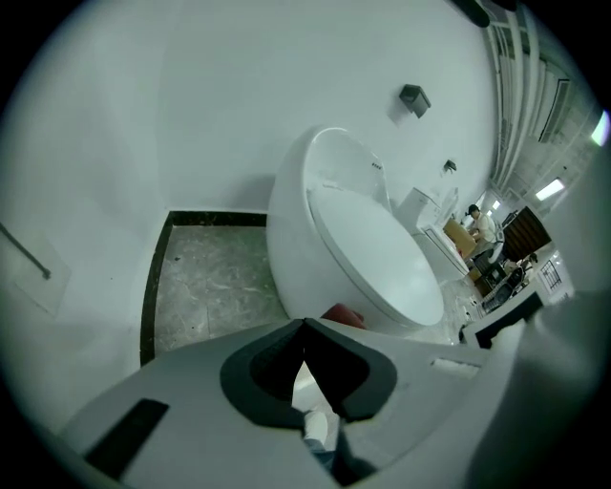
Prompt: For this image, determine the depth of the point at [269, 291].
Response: about 0.591 m

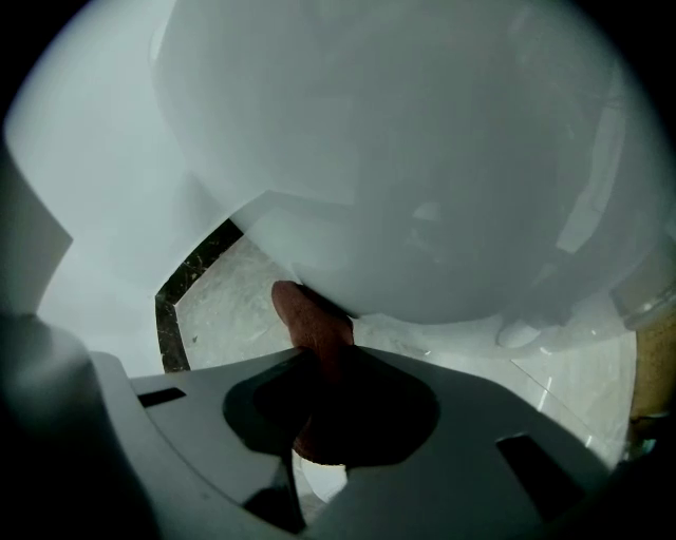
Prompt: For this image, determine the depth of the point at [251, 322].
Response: about 0.388 m

